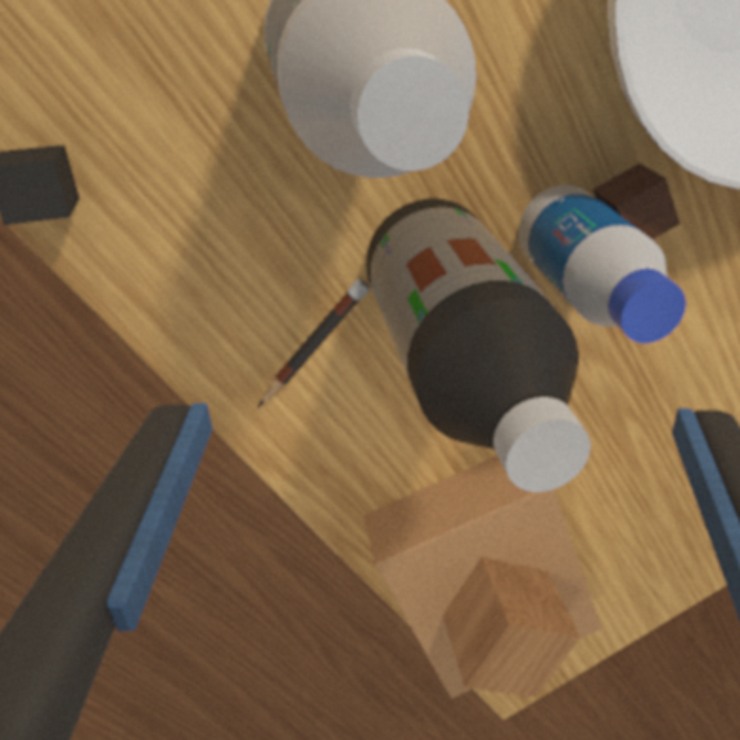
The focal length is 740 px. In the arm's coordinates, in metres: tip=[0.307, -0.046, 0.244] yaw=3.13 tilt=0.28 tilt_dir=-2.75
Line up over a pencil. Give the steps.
Pencil: at (317, 337)
Spot straight below the gripper: (329, 161)
Gap right in the picture ~ -0.001 m
Gap up in the picture ~ -0.124 m
Picture right, in the arm's axes = (cos(yaw), sin(yaw)) = (cos(3.13), sin(3.13)) = (-1.000, 0.012)
Picture up, in the arm's axes = (-sin(yaw), cos(yaw)) = (-0.012, -1.000)
Move = gap right * picture right + gap up * picture up = -0.001 * (-1.000, 0.012) + (-0.124) * (-0.012, -1.000) = (0.002, 0.124) m
Target = tip + move = (0.307, -0.046) + (0.002, 0.124) = (0.309, 0.078) m
Length of the move = sqrt(0.002**2 + 0.124**2) = 0.124 m
Lined up already (within 0.02 m)? 0.124 >= 0.02, so no
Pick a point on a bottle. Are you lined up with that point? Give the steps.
Bottle: at (392, 88)
Spot straight below the gripper: (329, 161)
Gap right in the picture ~ 0.013 m
Gap up in the picture ~ 0.031 m
Picture right, in the arm's axes = (cos(yaw), sin(yaw)) = (cos(3.13), sin(3.13)) = (-1.000, 0.012)
Picture up, in the arm's axes = (-sin(yaw), cos(yaw)) = (-0.012, -1.000)
Move = gap right * picture right + gap up * picture up = 0.013 * (-1.000, 0.012) + 0.031 * (-0.012, -1.000) = (-0.013, -0.031) m
Target = tip + move = (0.307, -0.046) + (-0.013, -0.031) = (0.294, -0.077) m
Length of the move = sqrt((-0.013)**2 + (-0.031)**2) = 0.034 m
Lined up (within 0.02 m)? 0.034 >= 0.02, so no
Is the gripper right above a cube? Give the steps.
Cube: at (640, 199)
Spot straight below the gripper: (329, 161)
Gap right in the picture ~ 0.165 m
Gap up in the picture ~ -0.054 m
Picture right, in the arm's axes = (cos(yaw), sin(yaw)) = (cos(3.13), sin(3.13)) = (-1.000, 0.012)
Picture up, in the arm's axes = (-sin(yaw), cos(yaw)) = (-0.012, -1.000)
Move = gap right * picture right + gap up * picture up = 0.165 * (-1.000, 0.012) + (-0.054) * (-0.012, -1.000) = (-0.164, 0.056) m
Target = tip + move = (0.307, -0.046) + (-0.164, 0.056) = (0.143, 0.010) m
Length of the move = sqrt((-0.164)**2 + 0.056**2) = 0.173 m
Lined up (within 0.02 m)? 0.173 >= 0.02, so no
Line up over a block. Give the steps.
Block: at (33, 184)
Spot straight below the gripper: (329, 161)
Gap right in the picture ~ -0.113 m
Gap up in the picture ~ -0.027 m
Picture right, in the arm's axes = (cos(yaw), sin(yaw)) = (cos(3.13), sin(3.13)) = (-1.000, 0.012)
Picture up, in the arm's axes = (-sin(yaw), cos(yaw)) = (-0.012, -1.000)
Move = gap right * picture right + gap up * picture up = -0.113 * (-1.000, 0.012) + (-0.027) * (-0.012, -1.000) = (0.113, 0.026) m
Target = tip + move = (0.307, -0.046) + (0.113, 0.026) = (0.420, -0.020) m
Length of the move = sqrt(0.113**2 + 0.026**2) = 0.116 m
Lined up already (within 0.02 m)? 0.116 >= 0.02, so no
